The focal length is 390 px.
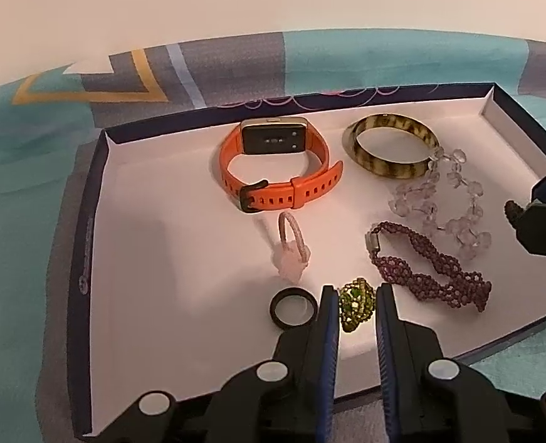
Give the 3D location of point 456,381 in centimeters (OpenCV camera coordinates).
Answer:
(3.7, 3.5, 7.1)

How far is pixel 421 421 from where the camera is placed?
6.6cm

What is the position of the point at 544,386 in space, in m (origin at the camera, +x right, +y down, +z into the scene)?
(0.123, 0.083, 0.137)

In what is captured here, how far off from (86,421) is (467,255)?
7.79 inches

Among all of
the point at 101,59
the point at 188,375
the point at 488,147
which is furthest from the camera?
the point at 101,59

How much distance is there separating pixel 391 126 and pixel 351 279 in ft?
0.45

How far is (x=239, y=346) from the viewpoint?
16.5 cm

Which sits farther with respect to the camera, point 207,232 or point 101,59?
point 101,59

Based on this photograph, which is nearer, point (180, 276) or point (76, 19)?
point (180, 276)

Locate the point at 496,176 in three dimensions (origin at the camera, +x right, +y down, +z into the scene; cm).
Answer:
(15.0, -3.0, 22.9)

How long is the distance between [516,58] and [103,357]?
42.0 cm

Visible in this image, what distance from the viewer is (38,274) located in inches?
7.64

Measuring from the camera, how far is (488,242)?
19.3cm

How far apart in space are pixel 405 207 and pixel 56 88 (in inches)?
11.23

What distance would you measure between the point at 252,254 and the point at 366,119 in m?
0.13

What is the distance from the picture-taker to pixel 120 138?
23.6 cm

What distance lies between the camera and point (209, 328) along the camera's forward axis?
0.17m

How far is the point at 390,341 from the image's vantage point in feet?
0.29

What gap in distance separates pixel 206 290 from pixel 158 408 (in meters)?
0.11

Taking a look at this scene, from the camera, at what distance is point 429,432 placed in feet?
0.21

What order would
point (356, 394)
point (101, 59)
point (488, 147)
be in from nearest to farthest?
point (356, 394)
point (488, 147)
point (101, 59)

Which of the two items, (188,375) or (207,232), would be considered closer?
(188,375)

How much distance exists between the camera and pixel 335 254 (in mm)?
196
